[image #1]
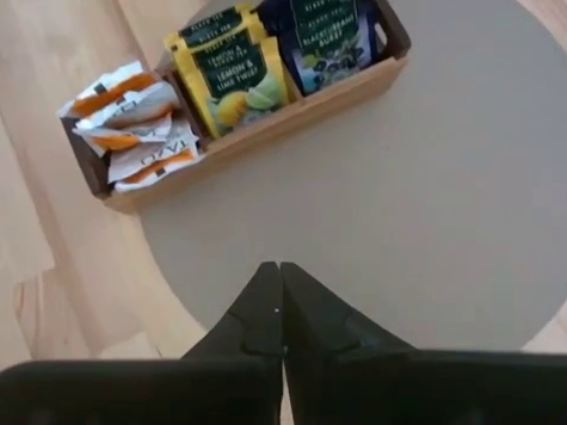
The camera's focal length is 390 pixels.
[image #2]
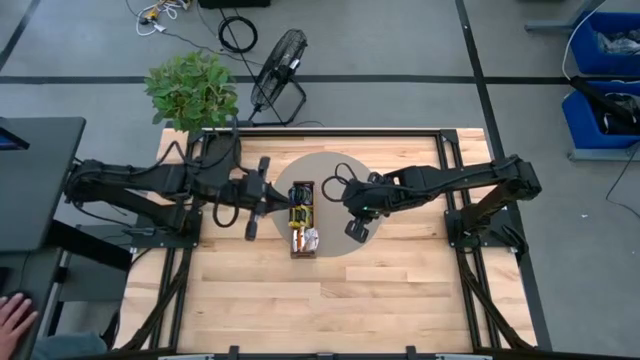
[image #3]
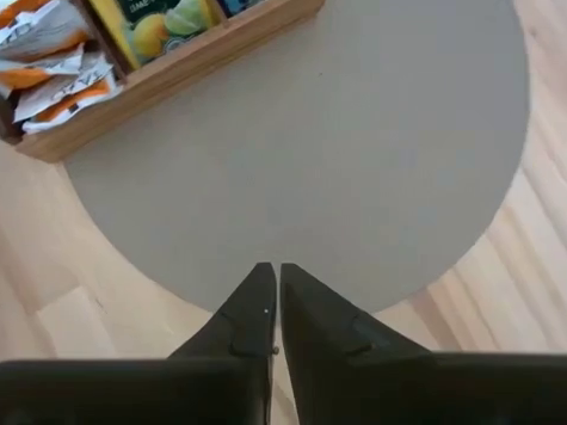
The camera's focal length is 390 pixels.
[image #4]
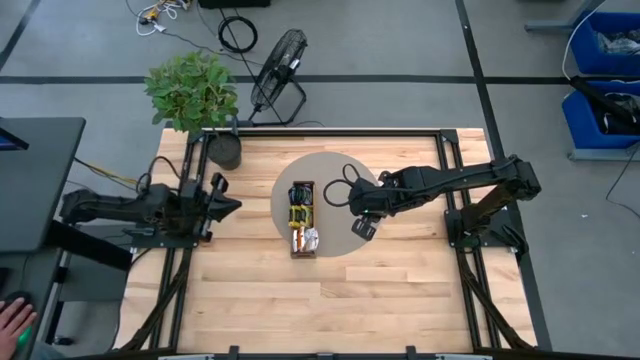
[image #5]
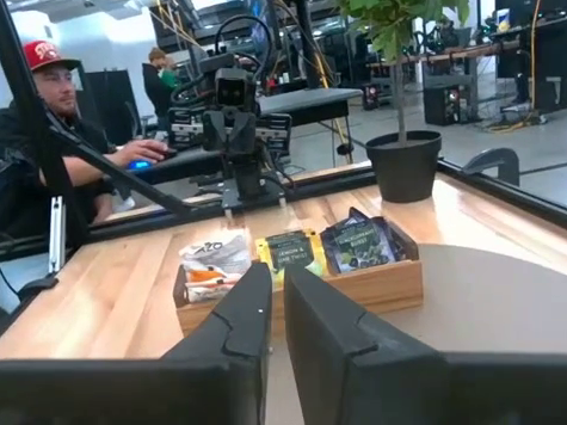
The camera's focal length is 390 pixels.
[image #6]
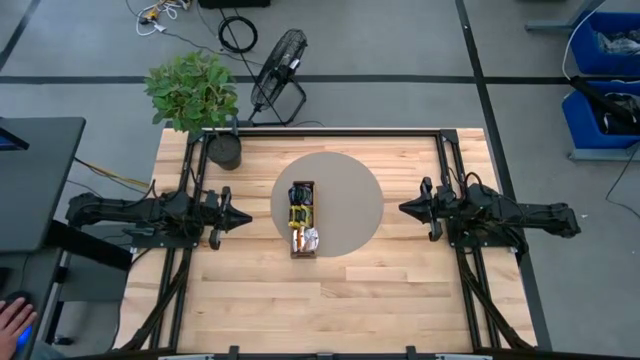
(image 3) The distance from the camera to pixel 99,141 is 282 mm.
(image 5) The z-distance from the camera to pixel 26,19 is 4091 mm.
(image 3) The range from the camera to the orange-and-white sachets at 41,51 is 216 mm.
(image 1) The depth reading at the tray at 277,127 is 288 mm.
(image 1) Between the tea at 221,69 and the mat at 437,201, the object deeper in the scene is the mat.
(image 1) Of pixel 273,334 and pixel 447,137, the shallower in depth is pixel 273,334.
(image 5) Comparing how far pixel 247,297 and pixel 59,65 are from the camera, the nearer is pixel 247,297.
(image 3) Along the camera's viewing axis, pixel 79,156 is 280 mm out.
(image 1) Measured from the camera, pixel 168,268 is 306 mm away.
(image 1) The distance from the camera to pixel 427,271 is 315 mm.
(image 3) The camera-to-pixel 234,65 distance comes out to 300 mm.
